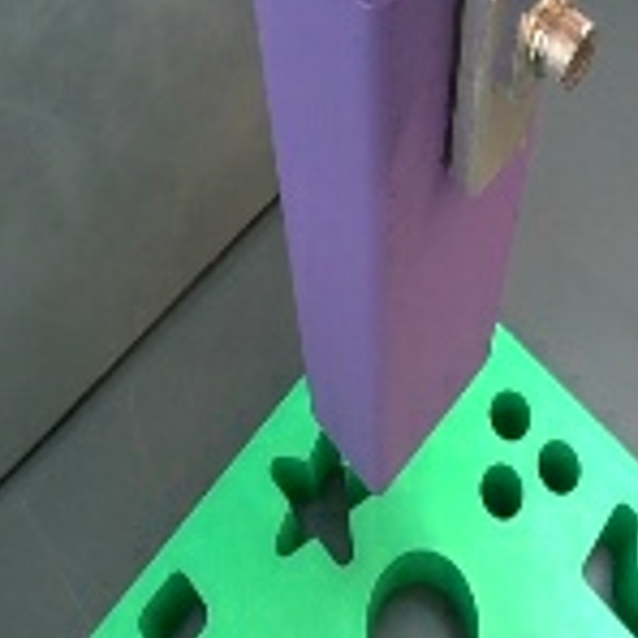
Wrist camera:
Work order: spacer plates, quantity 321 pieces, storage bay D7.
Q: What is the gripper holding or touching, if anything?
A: It's hard to tell, as no gripper jaws can be clearly made out closing on anything.
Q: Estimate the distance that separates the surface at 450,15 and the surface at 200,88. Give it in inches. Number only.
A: 12.1
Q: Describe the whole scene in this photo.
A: A tall purple column with a metal plate and a bolt on its side comes down from the top of the photo. Its lower end is in front of a bright green board with cut-out holes, including a star, a large round hole and three small round ones. The surfaces around them are plain dark grey.
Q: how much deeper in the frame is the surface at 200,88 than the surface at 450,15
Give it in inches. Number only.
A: 11.2
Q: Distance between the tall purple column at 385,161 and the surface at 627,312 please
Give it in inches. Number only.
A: 13.5
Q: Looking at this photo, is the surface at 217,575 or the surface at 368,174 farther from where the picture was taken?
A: surface at 217,575
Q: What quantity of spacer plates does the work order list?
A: 321 pieces
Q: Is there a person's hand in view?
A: No, there isn't.
